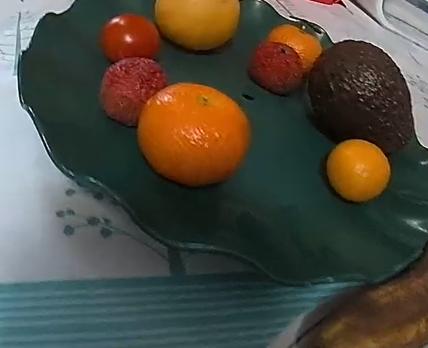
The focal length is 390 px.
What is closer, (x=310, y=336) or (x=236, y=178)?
(x=310, y=336)

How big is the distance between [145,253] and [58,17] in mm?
153

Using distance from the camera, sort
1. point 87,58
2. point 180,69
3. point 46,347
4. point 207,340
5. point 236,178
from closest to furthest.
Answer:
point 46,347
point 207,340
point 236,178
point 87,58
point 180,69

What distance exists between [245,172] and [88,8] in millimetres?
143

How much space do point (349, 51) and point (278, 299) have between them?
0.463 ft

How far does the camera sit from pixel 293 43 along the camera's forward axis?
0.807 ft

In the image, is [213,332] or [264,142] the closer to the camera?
[213,332]

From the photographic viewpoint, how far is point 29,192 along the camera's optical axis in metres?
0.151

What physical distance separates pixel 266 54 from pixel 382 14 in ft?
1.122

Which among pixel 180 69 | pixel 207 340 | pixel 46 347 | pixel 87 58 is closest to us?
pixel 46 347

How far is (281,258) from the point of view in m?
0.145

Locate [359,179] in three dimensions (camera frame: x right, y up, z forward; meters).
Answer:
(0.071, 0.001, 0.183)

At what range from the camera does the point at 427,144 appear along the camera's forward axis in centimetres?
29.3

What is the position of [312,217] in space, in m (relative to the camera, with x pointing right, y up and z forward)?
(0.047, -0.018, 0.181)

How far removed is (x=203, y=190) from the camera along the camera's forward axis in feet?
0.555

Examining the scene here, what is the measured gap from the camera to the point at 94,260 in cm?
14.0

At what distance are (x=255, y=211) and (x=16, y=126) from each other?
0.120 m

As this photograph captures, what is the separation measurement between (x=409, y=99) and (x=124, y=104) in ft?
0.535

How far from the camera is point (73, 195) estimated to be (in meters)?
0.156

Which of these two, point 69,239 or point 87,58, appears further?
point 87,58

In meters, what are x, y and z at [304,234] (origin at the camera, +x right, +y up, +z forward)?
(0.040, -0.024, 0.168)

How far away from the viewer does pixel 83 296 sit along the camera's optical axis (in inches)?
5.07

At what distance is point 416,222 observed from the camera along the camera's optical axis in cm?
18.7
